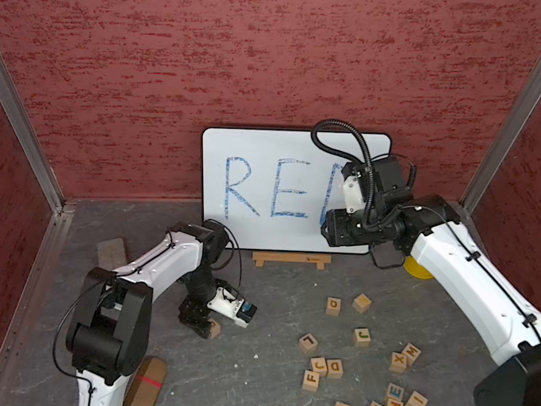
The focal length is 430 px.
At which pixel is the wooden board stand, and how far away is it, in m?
(320, 260), 1.054 m
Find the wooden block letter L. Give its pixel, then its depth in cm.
(307, 343), 92.8 cm
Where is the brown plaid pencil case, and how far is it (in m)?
(140, 404), 0.842 m
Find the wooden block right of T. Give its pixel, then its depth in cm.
(415, 403), 85.2 cm
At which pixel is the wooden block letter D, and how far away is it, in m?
(334, 368), 0.896 m
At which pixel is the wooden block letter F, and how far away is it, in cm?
(311, 380), 88.0 cm
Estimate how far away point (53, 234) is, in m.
1.202
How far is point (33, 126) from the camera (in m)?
1.077
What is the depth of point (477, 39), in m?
0.908
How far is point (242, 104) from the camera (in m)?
1.019
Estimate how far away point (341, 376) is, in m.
0.902
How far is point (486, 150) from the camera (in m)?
1.132
